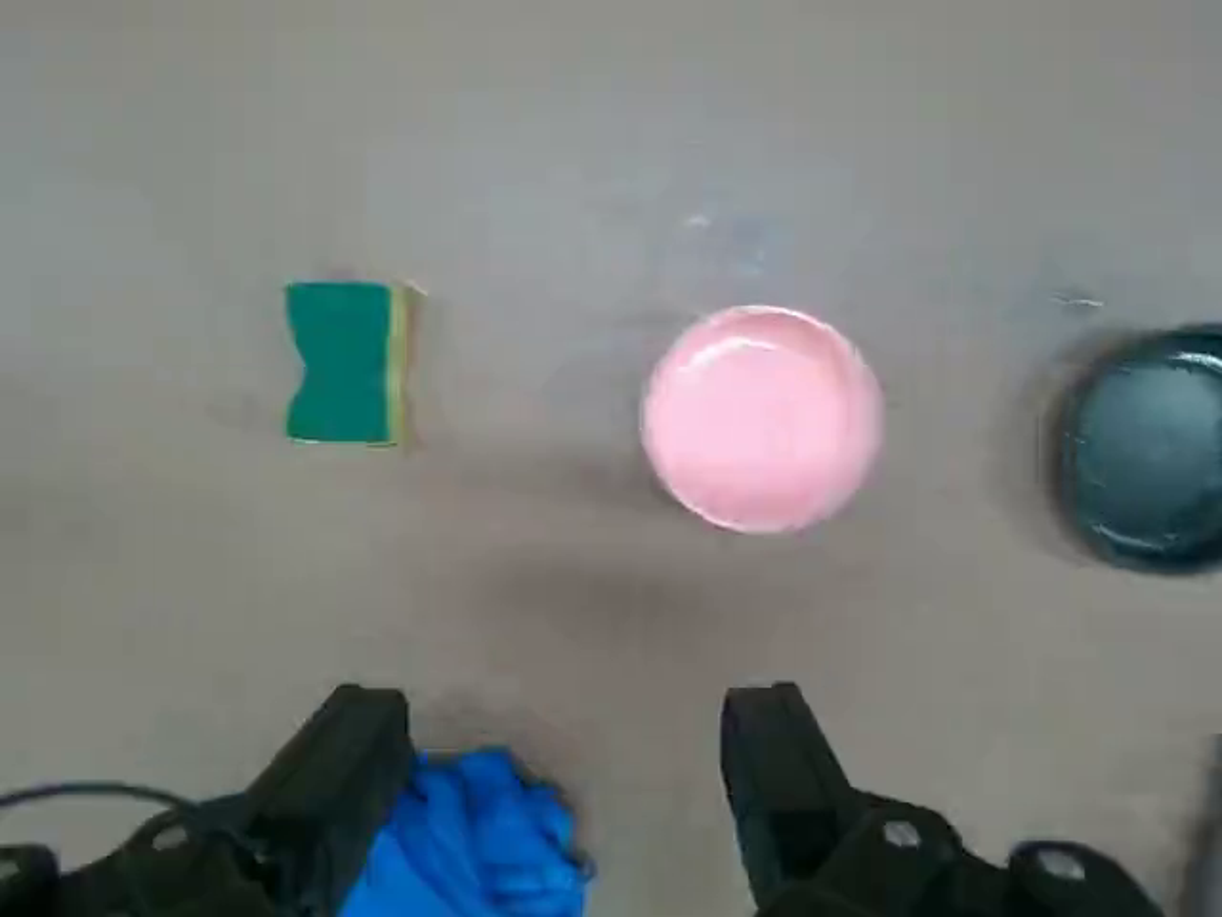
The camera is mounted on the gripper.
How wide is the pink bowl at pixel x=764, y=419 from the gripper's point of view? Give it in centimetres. 14.7 centimetres
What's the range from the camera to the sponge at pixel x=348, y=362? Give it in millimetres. 466 millimetres
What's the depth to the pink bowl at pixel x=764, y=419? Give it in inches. 19.0 inches
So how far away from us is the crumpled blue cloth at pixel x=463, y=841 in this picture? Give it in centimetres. 49.0 centimetres
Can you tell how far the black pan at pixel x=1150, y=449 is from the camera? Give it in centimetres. 49.9 centimetres
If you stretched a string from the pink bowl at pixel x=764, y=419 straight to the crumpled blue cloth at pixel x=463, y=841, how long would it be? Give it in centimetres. 34.4 centimetres
